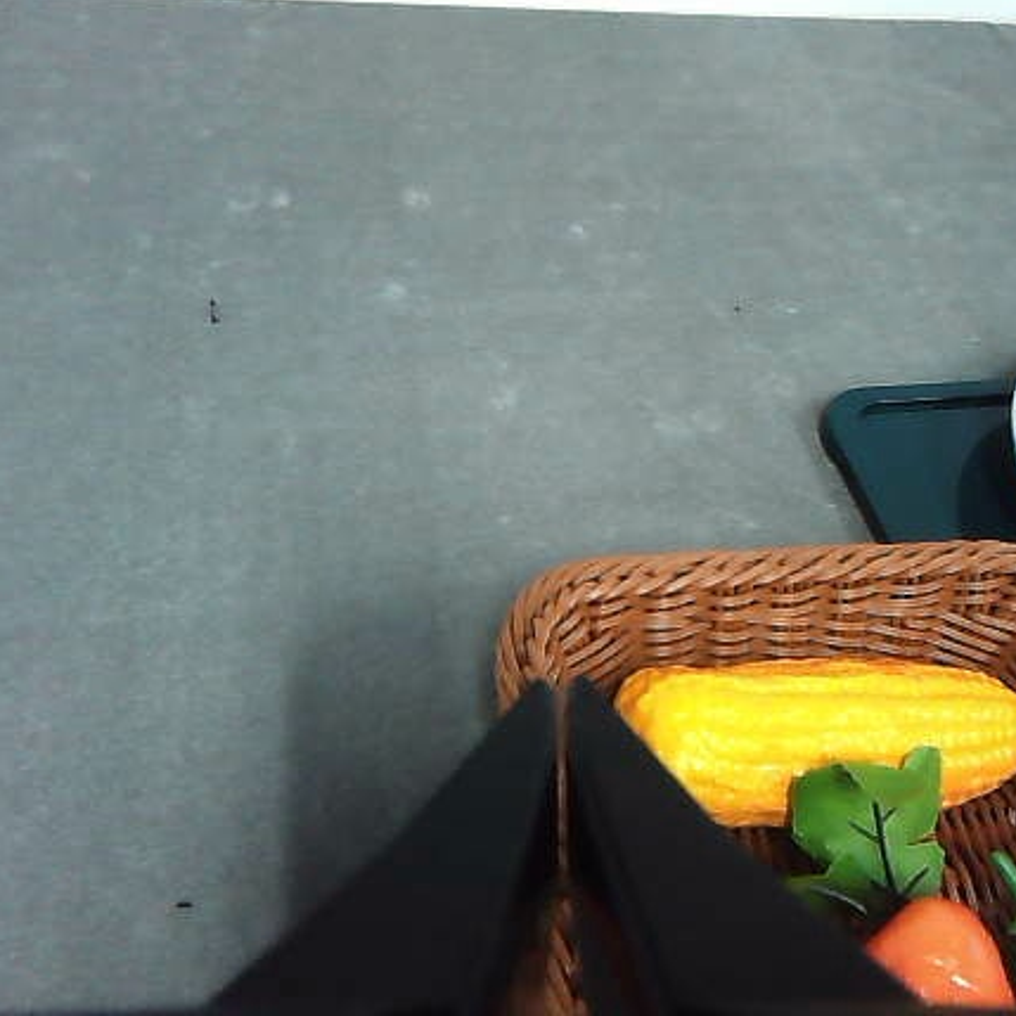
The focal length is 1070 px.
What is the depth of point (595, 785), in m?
0.099
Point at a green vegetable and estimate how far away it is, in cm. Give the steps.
Location: (863, 815)
Endpoints: (863, 763), (867, 909)
Span in pixels = √((867 − 863)² + (909 − 763)²) = 146 px
True span ≈ 3.8 cm
Distance = focal length × true span ÷ span in pixels = 1070 × 3.8 ÷ 146 = 27.8 cm
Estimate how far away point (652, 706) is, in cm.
30.0
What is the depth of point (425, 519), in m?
0.411
